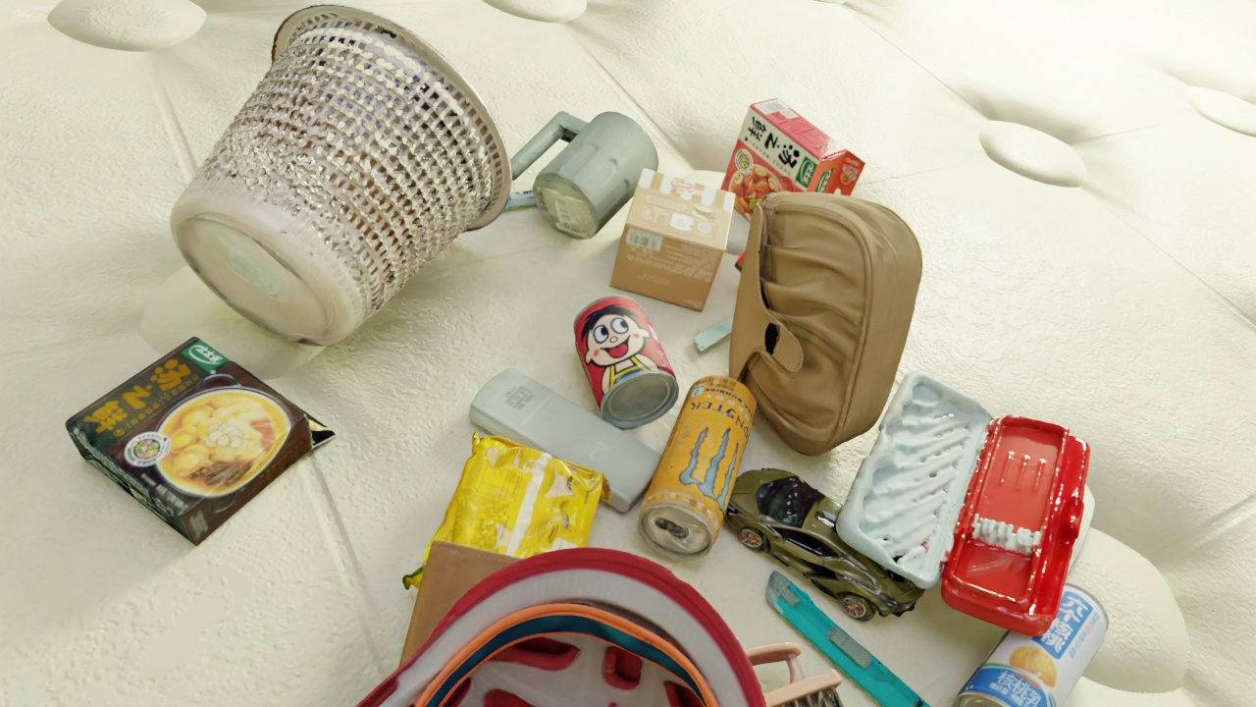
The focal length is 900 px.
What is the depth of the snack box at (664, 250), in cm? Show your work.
Opposite edges: (691, 181), (657, 300)
Real size: about 11.7 cm
Size in the image = sqrt((691 - 657)^2 + (300 - 181)^2) = 124 px
Depth = focal length * real size / size in the image = 900 * 11.7 / 124 = 84.9 cm
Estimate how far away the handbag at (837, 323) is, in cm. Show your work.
Opposite edges: (821, 193), (821, 455)
Real size: about 20.6 cm
Size in the image = 455 - 193 = 262 px
Depth = focal length * real size / size in the image = 900 * 20.6 / 262 = 70.8 cm
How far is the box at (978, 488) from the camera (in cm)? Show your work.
Opposite edges: (858, 471), (1073, 553)
Real size: about 17.3 cm
Size in the image = sqrt((1073 - 858)^2 + (553 - 471)^2) = 230 px
Depth = focal length * real size / size in the image = 900 * 17.3 / 230 = 67.7 cm
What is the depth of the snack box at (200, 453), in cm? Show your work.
Opposite edges: (66, 422), (332, 434)
Real size: about 18.4 cm
Size in the image = sqrt((332 - 66)^2 + (434 - 422)^2) = 266 px
Depth = focal length * real size / size in the image = 900 * 18.4 / 266 = 62.3 cm
